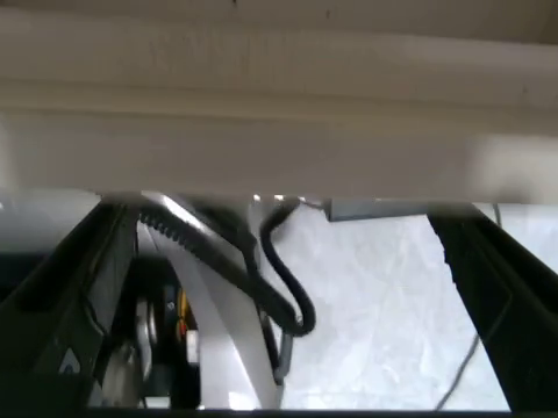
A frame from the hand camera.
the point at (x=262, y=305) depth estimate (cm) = 46.6
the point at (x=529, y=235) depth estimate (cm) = 75.4
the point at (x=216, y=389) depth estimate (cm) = 47.1
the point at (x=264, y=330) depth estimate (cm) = 49.5
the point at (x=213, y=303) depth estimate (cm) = 43.9
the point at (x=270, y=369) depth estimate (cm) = 49.4
